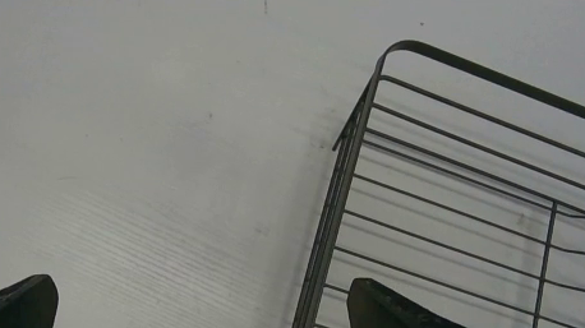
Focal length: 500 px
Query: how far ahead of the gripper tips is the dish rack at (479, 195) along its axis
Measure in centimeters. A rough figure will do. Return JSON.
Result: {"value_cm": 21}
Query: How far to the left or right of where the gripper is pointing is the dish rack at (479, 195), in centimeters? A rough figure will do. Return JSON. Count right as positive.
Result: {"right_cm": 23}
